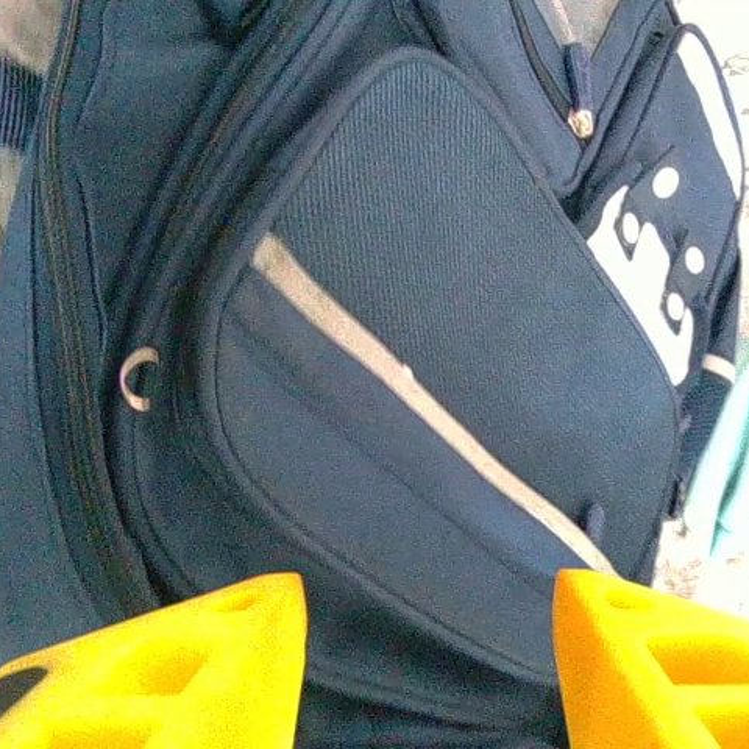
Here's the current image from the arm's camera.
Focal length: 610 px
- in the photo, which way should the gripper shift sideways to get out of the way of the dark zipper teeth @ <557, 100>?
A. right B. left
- B
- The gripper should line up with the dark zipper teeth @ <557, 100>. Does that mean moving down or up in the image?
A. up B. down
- A
